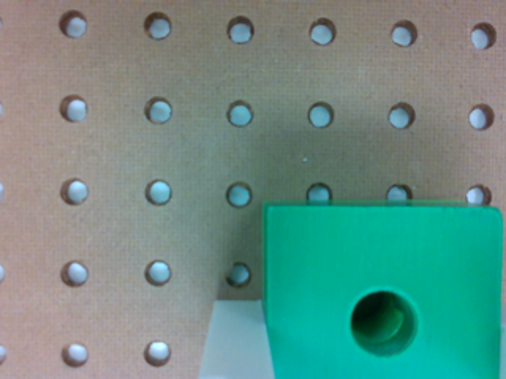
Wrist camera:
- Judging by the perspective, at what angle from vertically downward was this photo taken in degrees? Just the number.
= 3
